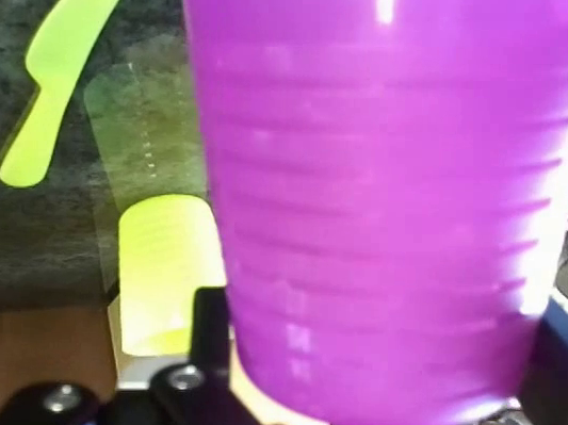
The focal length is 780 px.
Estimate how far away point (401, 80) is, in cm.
10.7
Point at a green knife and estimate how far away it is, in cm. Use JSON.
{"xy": [65, 74], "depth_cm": 31.9}
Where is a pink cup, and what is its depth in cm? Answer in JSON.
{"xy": [388, 158], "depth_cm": 11.3}
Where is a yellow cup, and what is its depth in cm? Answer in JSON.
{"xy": [166, 275], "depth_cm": 44.7}
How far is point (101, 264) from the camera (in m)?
0.583
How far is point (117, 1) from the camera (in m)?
0.280
